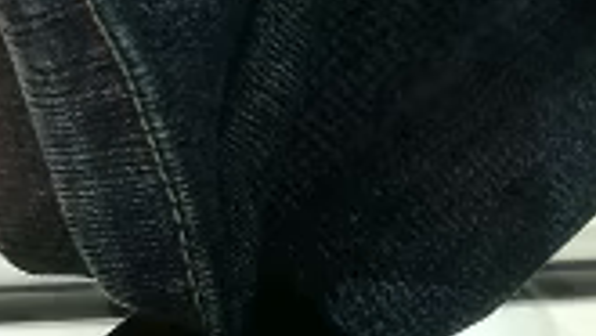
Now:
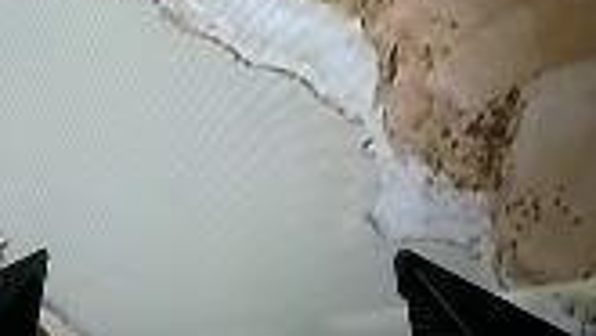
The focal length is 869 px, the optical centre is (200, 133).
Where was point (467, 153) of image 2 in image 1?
out of view
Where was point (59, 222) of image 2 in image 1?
out of view
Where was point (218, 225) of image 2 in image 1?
out of view
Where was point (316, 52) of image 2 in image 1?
out of view
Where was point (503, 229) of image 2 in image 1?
out of view
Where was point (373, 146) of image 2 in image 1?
out of view
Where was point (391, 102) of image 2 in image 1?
out of view
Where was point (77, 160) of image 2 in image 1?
out of view
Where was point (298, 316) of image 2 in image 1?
out of view
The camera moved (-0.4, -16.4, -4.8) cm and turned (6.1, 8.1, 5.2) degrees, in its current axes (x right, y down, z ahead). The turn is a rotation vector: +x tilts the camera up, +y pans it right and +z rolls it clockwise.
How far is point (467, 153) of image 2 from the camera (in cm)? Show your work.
Match in image 1: out of view, so can't triangulate
Depth by eye ≈ 27.8 cm
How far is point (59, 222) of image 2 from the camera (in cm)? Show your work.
Match in image 1: out of view, so can't triangulate
Depth by eye ≈ 25.3 cm
